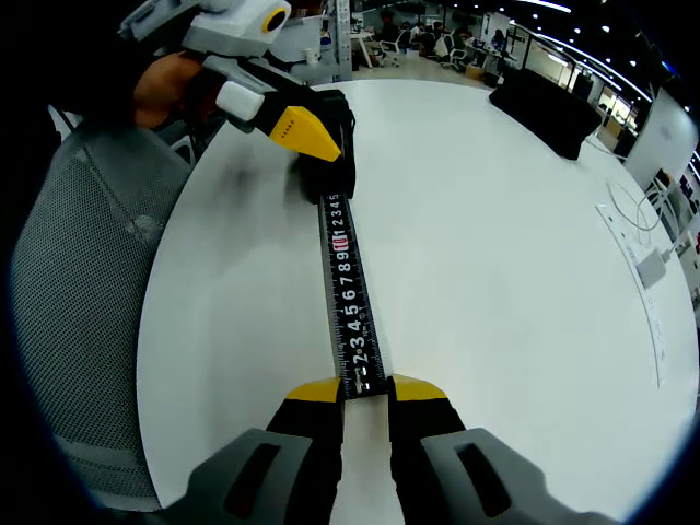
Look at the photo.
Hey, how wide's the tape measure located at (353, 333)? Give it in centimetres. 2.2
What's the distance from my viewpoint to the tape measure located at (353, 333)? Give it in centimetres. 12.3
